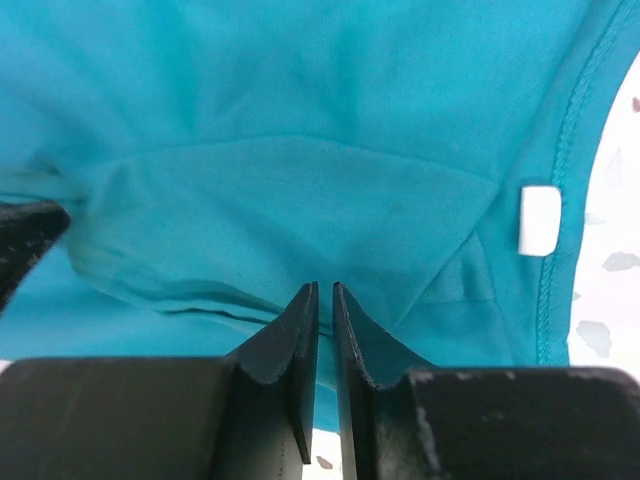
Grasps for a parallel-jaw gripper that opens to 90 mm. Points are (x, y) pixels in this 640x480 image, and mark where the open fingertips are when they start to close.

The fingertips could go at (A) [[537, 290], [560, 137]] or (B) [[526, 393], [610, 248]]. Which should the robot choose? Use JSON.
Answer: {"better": "A", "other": "misses"}

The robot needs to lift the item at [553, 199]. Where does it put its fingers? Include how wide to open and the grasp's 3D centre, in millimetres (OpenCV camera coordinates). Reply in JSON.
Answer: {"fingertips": [[498, 301], [584, 128]], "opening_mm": 71, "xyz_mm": [80, -10, 148]}

